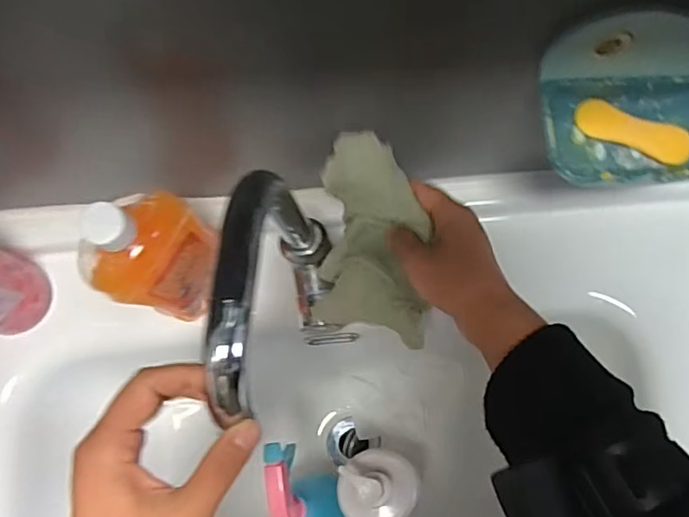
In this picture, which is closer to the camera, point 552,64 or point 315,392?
point 552,64

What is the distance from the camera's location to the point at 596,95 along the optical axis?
1.272 ft

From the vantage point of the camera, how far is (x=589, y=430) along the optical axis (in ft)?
0.944

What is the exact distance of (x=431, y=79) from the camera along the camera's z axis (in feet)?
1.727

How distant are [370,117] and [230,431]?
0.348 meters

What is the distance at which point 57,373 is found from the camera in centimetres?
57.3

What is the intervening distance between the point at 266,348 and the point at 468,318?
0.361 meters

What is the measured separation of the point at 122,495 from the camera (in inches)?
10.92

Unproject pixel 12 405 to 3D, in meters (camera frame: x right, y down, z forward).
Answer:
(-0.300, 0.137, 0.561)

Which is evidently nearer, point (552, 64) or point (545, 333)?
point (545, 333)

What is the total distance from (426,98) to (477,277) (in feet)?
0.793

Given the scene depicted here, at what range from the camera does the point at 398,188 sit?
413 mm

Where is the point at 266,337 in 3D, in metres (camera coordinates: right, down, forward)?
(-0.086, 0.092, 0.660)

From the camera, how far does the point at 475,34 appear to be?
498mm

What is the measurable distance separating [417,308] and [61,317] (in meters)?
0.355

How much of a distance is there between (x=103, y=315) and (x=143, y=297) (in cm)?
16.6

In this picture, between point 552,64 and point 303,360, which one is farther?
point 303,360

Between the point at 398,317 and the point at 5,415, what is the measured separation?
0.389 meters

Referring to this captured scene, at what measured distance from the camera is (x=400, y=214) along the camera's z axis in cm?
40.6

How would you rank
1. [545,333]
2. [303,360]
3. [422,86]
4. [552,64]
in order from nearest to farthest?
[545,333] → [552,64] → [422,86] → [303,360]

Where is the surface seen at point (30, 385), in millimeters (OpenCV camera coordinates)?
(-286, 120, 566)

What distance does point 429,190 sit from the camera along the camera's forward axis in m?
0.416

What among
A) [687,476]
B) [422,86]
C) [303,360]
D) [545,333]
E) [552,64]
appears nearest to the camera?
[687,476]
